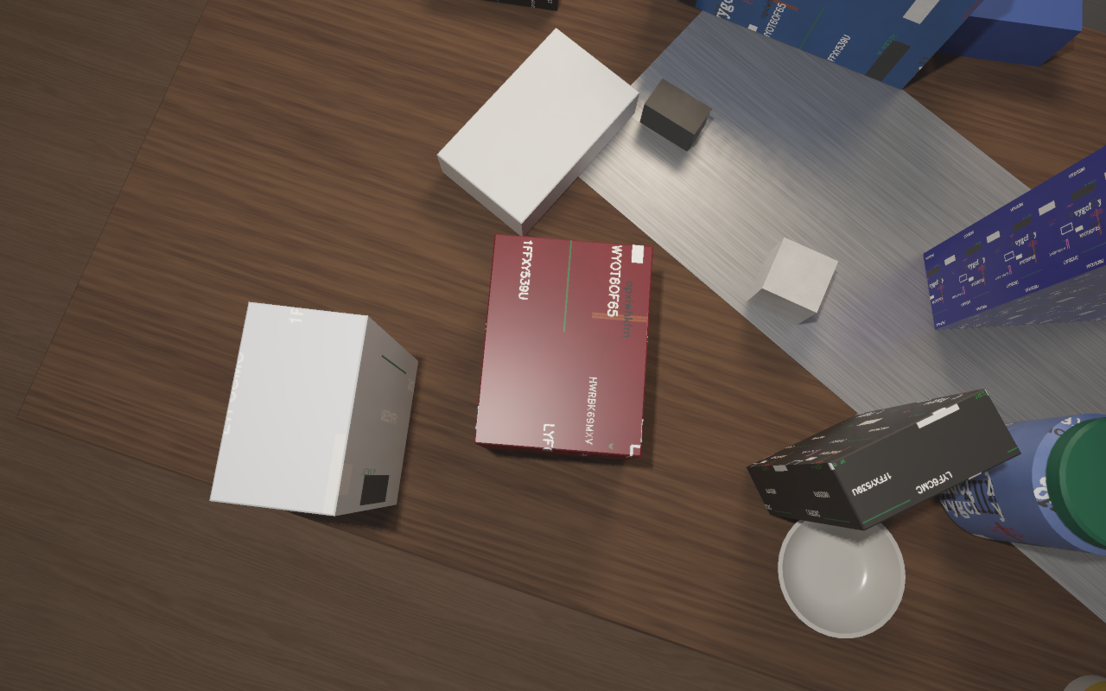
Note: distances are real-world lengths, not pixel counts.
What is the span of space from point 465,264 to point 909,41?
1.184ft

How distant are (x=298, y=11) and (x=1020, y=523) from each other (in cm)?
63.0

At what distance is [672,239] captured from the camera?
1.818ft

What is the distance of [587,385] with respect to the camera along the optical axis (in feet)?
1.466

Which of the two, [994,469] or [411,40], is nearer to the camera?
[994,469]

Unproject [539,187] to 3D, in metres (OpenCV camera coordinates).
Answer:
(-0.010, -0.114, 0.526)

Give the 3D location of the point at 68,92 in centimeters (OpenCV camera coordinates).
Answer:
(-92.4, -48.2, 139.3)

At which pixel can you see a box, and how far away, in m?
(538,132), 0.534 m

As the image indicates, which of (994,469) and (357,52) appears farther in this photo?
(357,52)

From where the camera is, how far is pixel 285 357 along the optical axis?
1.248ft

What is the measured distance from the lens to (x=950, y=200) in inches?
22.11

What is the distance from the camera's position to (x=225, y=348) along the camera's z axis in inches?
21.16

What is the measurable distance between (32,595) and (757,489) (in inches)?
50.63

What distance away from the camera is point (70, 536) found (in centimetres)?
124.9

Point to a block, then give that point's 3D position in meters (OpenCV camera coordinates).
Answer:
(675, 114), at (0.091, -0.171, 0.542)

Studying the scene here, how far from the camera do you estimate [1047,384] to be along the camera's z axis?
537 millimetres

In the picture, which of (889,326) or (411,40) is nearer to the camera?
(889,326)

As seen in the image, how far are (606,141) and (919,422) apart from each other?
30.7 cm

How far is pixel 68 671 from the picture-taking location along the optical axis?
121.0cm
